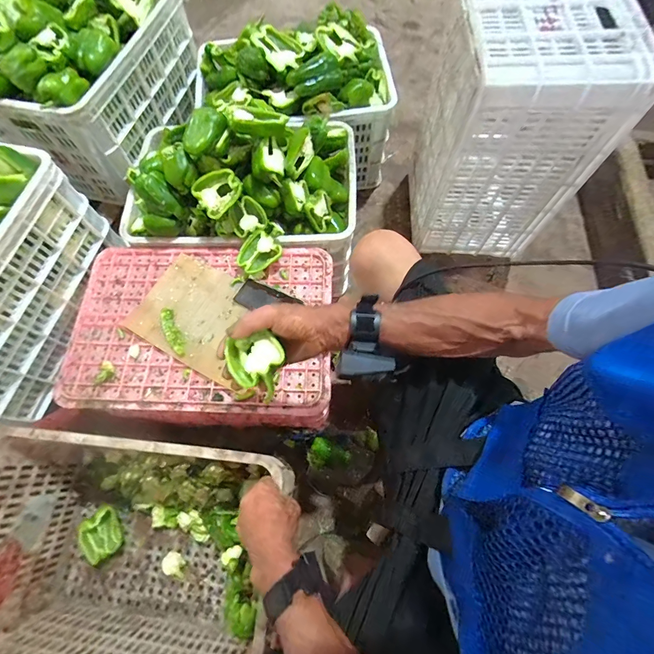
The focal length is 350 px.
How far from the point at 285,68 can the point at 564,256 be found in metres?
0.965

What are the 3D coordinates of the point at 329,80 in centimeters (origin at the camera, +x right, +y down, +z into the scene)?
(0.5, -60.8, 84.4)

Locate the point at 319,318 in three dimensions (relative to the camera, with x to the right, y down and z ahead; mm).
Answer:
(-11, -11, 423)

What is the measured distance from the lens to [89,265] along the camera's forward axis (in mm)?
738

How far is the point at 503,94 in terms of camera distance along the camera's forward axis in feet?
1.928

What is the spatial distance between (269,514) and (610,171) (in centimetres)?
118.9

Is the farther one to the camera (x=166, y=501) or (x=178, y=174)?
(x=166, y=501)

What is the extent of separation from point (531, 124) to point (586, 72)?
93 mm

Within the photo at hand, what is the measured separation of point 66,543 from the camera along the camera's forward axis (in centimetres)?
73.4

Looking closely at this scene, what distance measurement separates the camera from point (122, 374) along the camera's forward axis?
0.640 metres

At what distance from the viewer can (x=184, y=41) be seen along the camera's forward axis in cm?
88.6

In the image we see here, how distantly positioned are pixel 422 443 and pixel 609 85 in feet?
2.067

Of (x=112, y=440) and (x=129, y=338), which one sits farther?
(x=129, y=338)

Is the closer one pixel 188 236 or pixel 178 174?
pixel 178 174

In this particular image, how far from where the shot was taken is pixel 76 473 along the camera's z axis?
2.481ft

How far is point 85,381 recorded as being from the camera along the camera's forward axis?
63.6 centimetres

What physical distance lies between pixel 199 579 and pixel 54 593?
293mm

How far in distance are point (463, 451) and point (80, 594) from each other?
858 mm

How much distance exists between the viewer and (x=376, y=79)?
92.6 centimetres

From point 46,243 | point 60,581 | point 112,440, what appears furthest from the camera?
point 60,581

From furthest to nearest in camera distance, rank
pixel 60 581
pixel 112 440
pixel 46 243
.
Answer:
pixel 60 581 → pixel 46 243 → pixel 112 440

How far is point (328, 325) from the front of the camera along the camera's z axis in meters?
0.427

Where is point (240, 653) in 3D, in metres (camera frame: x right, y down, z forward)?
(-0.155, 0.577, 0.621)
